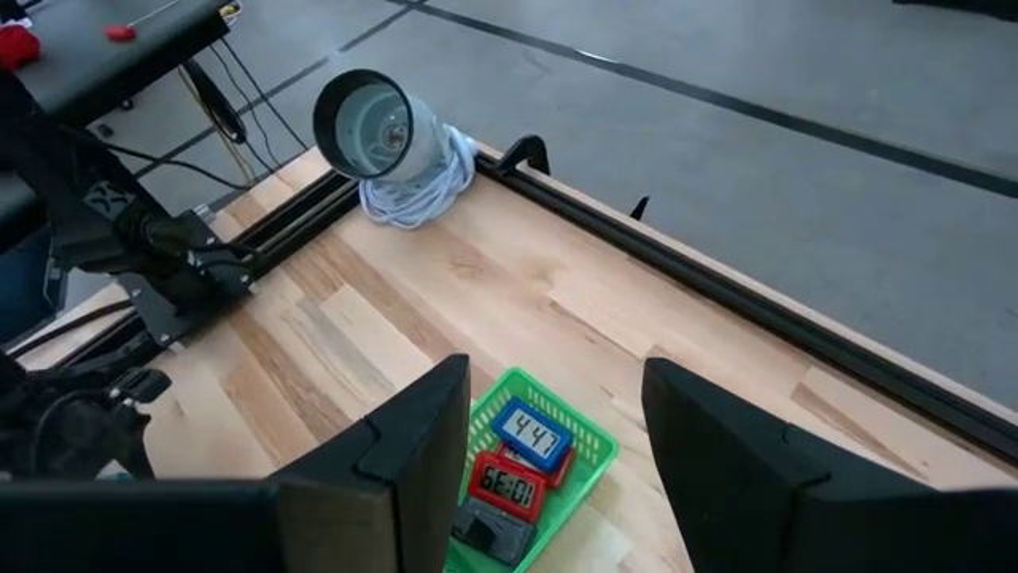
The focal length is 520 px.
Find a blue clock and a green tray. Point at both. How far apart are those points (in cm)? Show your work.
Blue clock: at (532, 432), depth: about 43.0 cm
Green tray: at (595, 444), depth: about 40.4 cm
Gap in the image plane: about 4.9 cm
Depth gap = 43.0 - 40.4 = 2.6 cm
Total distance = sqrt(gap in the image plane^2 + depth gap^2) = sqrt(4.9^2 + 2.6^2) = 5.5 cm
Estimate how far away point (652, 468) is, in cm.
42.5
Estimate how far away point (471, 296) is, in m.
0.571
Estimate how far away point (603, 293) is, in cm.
54.1
